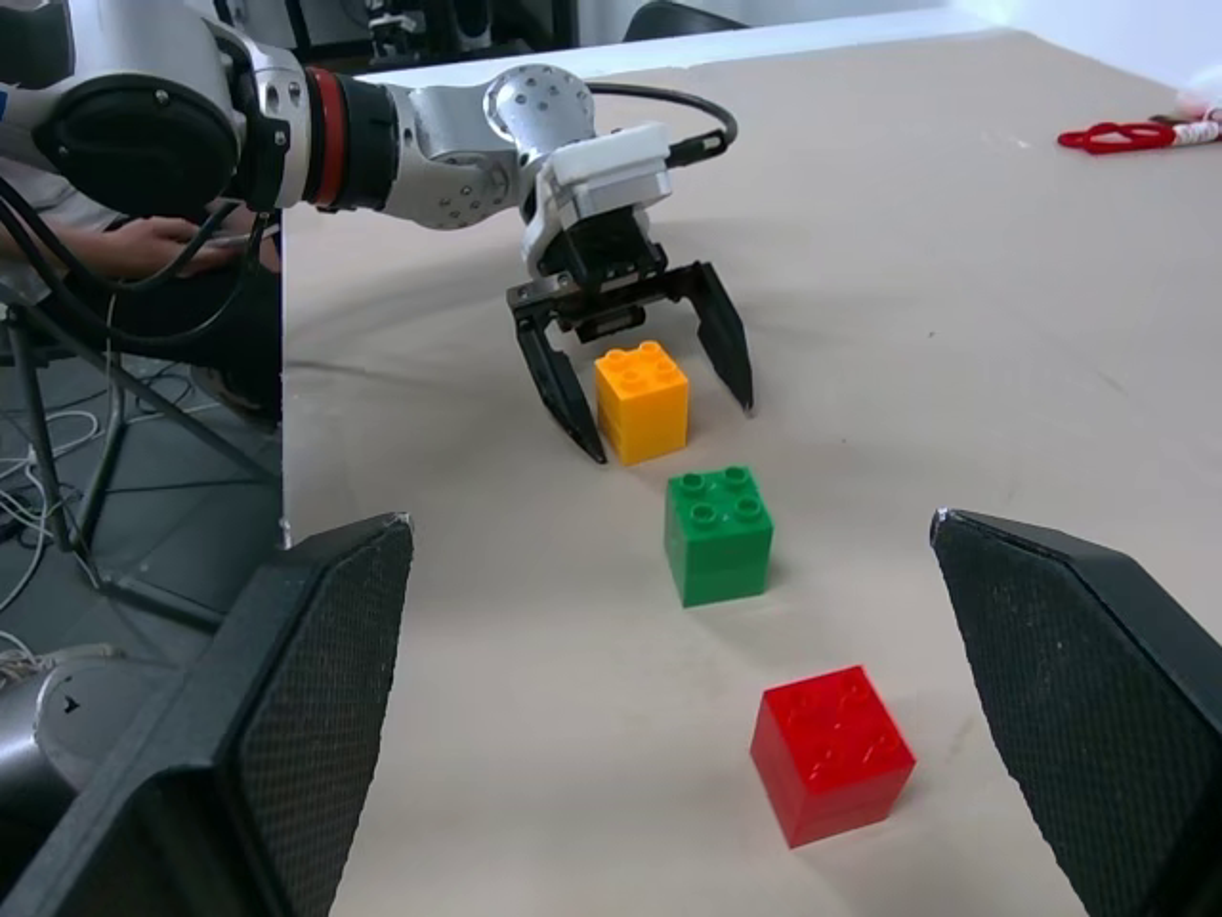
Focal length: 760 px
Operator: If the photo is trimmed a little at a time from the bottom, which of the green cube at (718,524) or the orange-yellow cube at (642,386) gets cut off first?
Robot: the green cube
Operator: Which way in the image should the red cube at (833,759) be dragged so it ends up nearer the orange-yellow cube at (642,386), left or right?
Robot: left
Operator: If you scanned the image starting at its left edge, which would you reach last, the orange-yellow cube at (642,386) or the red cube at (833,759)?
Robot: the red cube
Operator: Turn the image upside down: which of the green cube at (718,524) or the red cube at (833,759) would now appear higher?
Robot: the red cube
